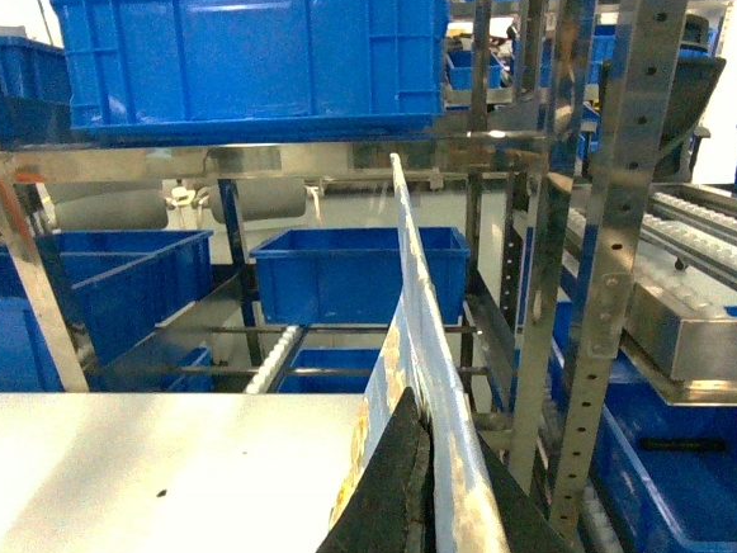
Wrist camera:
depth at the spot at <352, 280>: 1.092 m.
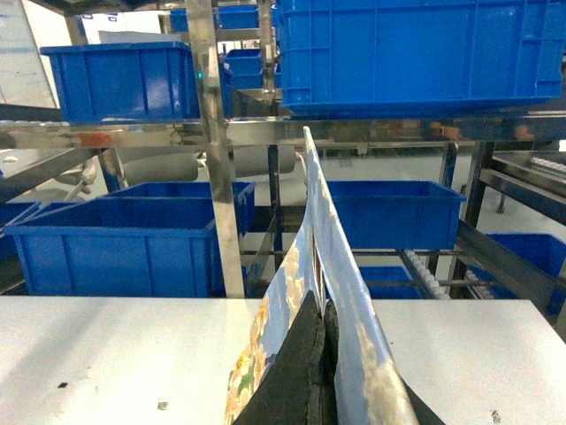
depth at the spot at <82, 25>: 1.038 m.
